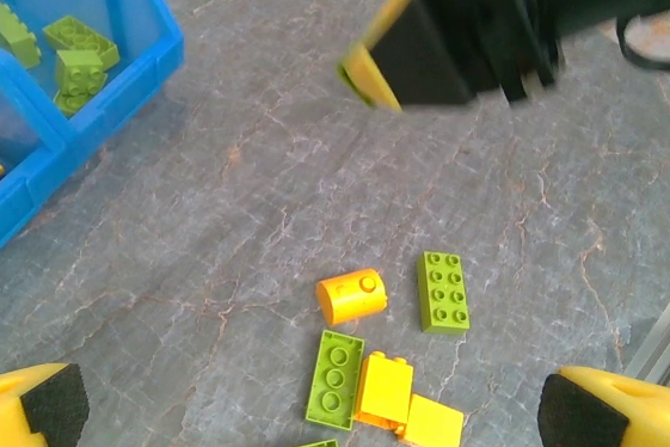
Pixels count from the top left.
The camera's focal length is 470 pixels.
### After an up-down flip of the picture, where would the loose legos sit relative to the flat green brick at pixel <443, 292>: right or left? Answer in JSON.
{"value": "left"}

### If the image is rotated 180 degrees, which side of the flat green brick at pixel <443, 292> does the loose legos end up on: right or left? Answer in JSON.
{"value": "right"}

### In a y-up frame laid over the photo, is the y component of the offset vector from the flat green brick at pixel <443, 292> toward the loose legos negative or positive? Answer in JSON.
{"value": "negative"}

